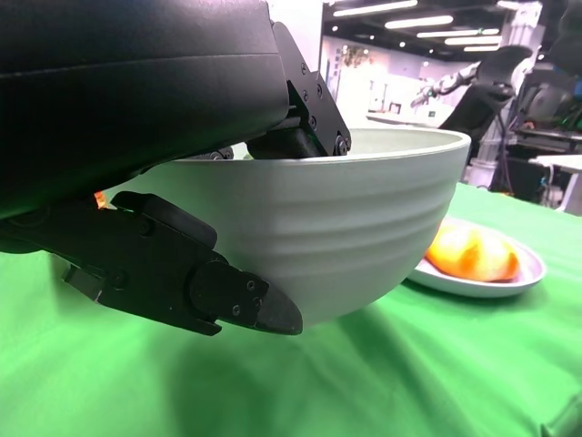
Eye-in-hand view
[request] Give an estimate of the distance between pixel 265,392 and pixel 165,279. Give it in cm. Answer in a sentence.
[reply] A straight line from pixel 265,392 to pixel 165,279 would be 16.3 centimetres long.
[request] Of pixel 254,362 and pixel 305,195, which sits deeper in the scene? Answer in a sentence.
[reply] Between pixel 254,362 and pixel 305,195, the greater distance from the camera belongs to pixel 254,362.
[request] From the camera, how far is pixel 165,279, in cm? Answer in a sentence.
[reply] Pixel 165,279 appears at a camera distance of 10.3 centimetres.
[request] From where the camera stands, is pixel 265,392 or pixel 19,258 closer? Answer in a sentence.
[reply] Looking at pixel 265,392 and pixel 19,258, the camera sits closer to pixel 265,392.
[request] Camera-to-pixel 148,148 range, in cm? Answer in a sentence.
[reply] Along the camera's viewing axis, pixel 148,148 is 7.4 centimetres out.
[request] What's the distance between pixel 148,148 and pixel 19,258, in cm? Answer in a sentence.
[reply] The distance from pixel 148,148 to pixel 19,258 is 36.8 centimetres.
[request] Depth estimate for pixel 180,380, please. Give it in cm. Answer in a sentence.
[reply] The z-distance from the camera to pixel 180,380 is 23.4 centimetres.
